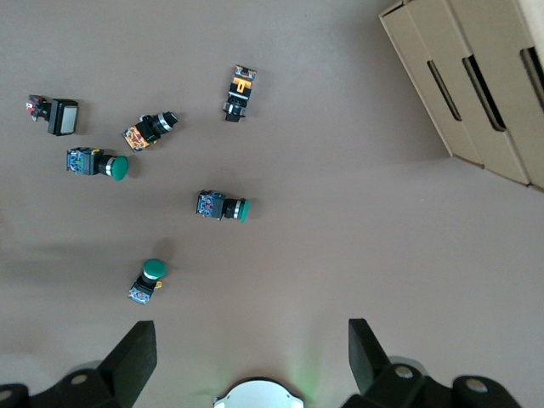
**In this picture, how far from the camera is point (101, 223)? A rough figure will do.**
55 cm.

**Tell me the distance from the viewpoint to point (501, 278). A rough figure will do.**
60 cm.

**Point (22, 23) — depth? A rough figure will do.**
44 cm.

